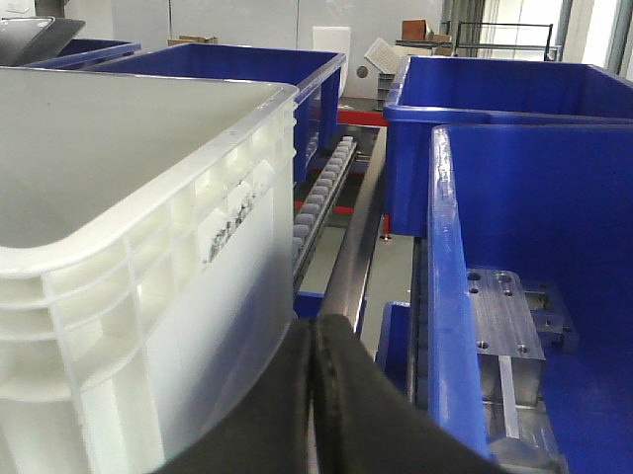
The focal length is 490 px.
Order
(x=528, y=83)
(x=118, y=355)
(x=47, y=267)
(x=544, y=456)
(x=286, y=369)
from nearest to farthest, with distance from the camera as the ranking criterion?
(x=286, y=369) → (x=47, y=267) → (x=118, y=355) → (x=544, y=456) → (x=528, y=83)

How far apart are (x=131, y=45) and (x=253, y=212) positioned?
87.5 cm

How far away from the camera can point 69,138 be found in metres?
0.440

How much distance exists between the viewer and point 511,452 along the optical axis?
12.59 inches

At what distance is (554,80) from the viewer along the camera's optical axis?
0.918 metres

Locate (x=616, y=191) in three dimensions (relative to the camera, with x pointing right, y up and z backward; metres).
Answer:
(0.324, 0.033, -0.536)

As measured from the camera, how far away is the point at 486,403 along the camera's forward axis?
35.9 cm

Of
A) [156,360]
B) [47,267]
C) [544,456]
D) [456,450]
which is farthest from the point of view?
[544,456]

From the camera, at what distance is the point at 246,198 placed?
0.956 ft

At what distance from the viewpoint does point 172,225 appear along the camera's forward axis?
200mm

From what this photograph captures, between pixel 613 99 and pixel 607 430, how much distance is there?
0.583m

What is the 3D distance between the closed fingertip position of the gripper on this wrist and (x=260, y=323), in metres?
0.259

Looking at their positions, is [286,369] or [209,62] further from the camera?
[209,62]

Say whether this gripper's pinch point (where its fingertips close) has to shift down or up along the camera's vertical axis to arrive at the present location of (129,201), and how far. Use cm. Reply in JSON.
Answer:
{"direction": "up", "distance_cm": 3.7}

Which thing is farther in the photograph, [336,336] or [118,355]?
[118,355]

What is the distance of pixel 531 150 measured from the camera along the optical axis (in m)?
0.542

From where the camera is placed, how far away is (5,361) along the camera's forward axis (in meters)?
0.168

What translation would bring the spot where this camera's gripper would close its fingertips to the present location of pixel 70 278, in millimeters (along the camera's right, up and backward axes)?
(-76, 12, -32)

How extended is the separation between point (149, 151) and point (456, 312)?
0.309m

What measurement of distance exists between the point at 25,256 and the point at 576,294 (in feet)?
1.833

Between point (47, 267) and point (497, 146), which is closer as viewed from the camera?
point (47, 267)

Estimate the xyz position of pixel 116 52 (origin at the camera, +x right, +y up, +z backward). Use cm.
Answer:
(-40.0, 33.6, -98.4)

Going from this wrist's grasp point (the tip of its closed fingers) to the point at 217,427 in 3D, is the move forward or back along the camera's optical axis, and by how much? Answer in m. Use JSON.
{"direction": "back", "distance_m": 0.049}

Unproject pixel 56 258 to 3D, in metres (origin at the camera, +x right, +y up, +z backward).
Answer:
(-0.078, -0.011, -0.149)

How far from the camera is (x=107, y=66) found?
0.780m

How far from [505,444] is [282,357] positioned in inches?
11.42

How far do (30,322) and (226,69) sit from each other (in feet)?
3.090
